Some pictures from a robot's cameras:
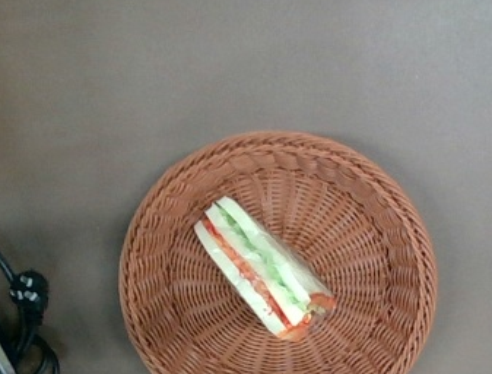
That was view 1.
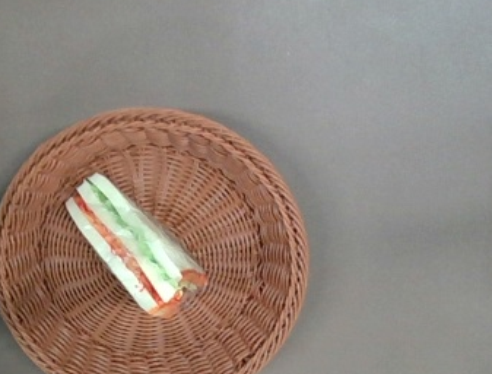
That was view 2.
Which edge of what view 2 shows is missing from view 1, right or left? right
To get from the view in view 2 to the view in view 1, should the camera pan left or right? left
